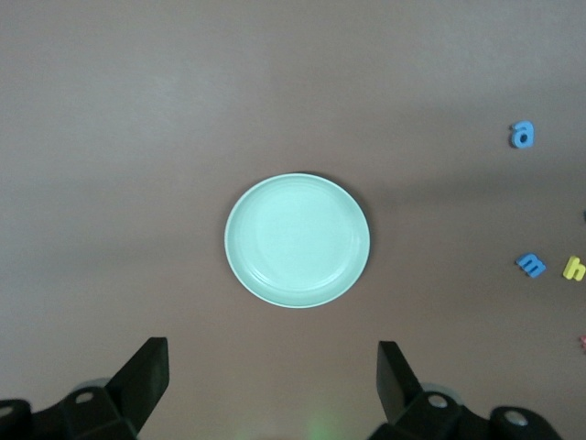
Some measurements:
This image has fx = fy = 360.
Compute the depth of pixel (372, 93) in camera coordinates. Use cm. The distance from the camera to pixel (372, 93) is 45 cm.
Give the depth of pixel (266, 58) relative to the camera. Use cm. In camera coordinates, pixel (266, 58) has a depth of 44 cm.
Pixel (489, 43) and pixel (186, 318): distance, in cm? The actual distance between pixel (489, 43) and pixel (186, 318) is close to 57 cm.
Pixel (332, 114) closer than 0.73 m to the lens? Yes.
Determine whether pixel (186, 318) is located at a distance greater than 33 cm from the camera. Yes.
